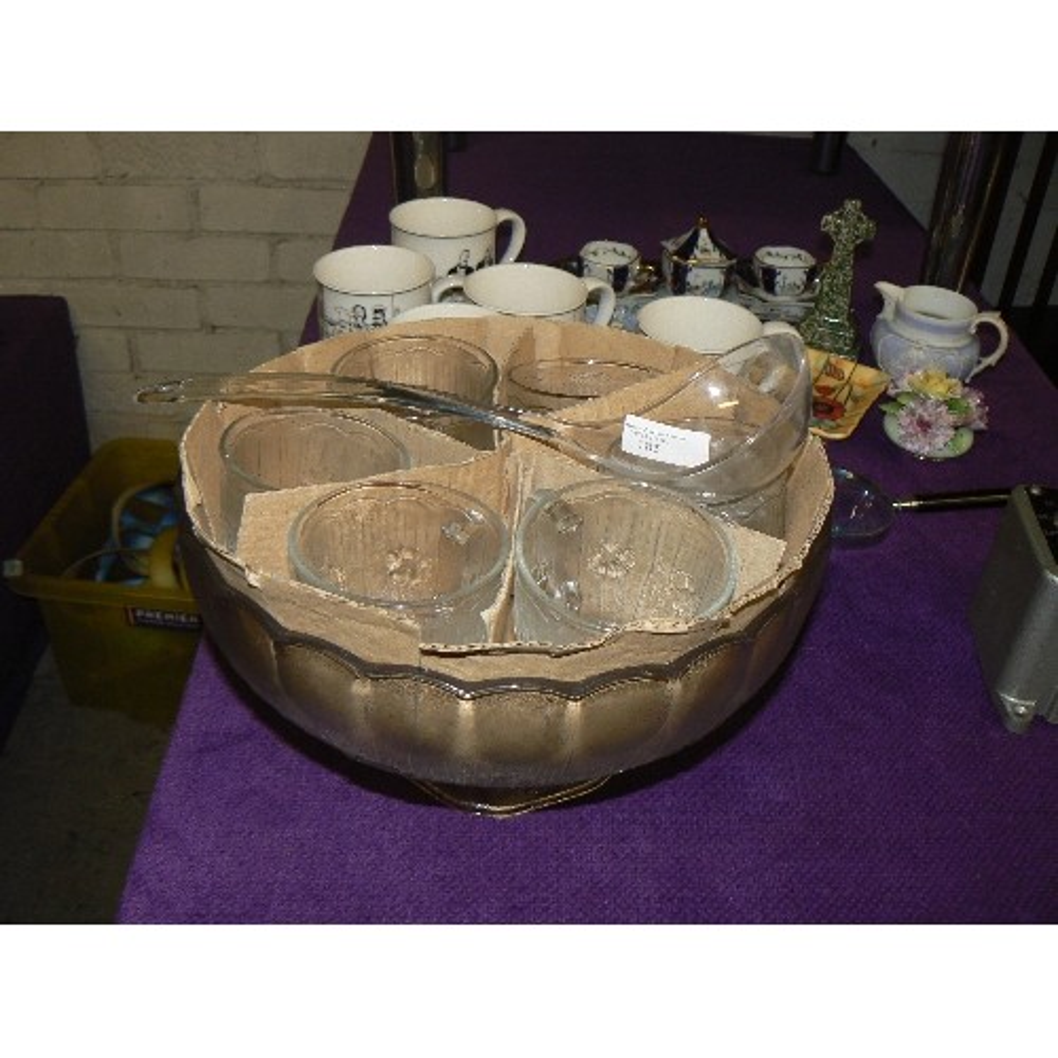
The porcelain flower ornament at (934, 413) and the celtic cross ornament at (838, 284) sit about 12.1 cm from each other.
To grasp the porcelain flower ornament at (934, 413), the gripper must open about 6.3 cm.
The depth of the porcelain flower ornament at (934, 413) is 102.5 cm.
Lengthwise, the celtic cross ornament at (838, 284) comes in at around 9.9 cm.
